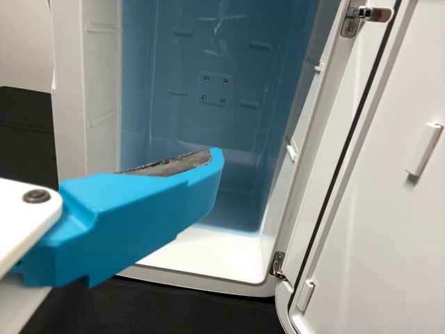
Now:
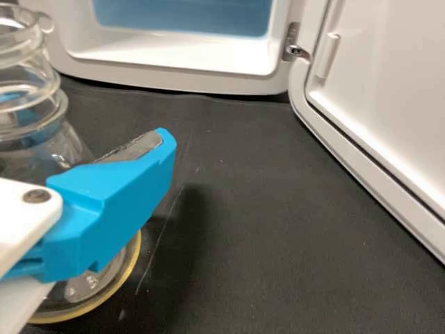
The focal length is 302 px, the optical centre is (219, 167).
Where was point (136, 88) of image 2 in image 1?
[147, 281]
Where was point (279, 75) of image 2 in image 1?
[268, 284]
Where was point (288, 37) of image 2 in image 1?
[275, 260]
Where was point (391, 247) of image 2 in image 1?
out of view
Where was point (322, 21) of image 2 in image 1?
[301, 267]
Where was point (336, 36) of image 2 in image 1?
[311, 285]
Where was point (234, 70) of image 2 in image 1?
[231, 277]
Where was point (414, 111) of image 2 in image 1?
out of view
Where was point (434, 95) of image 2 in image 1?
out of view
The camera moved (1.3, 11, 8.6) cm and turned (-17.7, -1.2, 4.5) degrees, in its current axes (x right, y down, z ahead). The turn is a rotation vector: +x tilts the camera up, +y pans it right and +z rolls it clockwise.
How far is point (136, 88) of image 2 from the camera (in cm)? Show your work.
Match in image 1: (147, 281)
Lens distortion: small
Without the rotation = (147, 281) rotated by (17.7, 1.2, -4.5) degrees = (163, 187)
Disparity in y = 187 − 88 = 99 px
Pixels from centre = 187 − 167 = 20 px
Depth = (focal length × move down − pixels from centre × move ahead) / disparity = (302 × 11 − 20 × 8.6) / 99 = (3322 − 172) / 99 = 3150 / 99 = 31.8 cm
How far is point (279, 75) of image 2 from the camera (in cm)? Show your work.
Match in image 1: (268, 284)
Lens distortion: small
Without the rotation = (268, 284) rotated by (17.7, 1.2, -4.5) degrees = (276, 182)
Disparity in y = 182 − 75 = 107 px
Pixels from centre = 182 − 167 = 15 px
Depth = (focal length × move down − pixels from centre × move ahead) / disparity = (302 × 11 − 15 × 8.6) / 107 = (3322 − 129) / 107 = 3193 / 107 = 29.8 cm
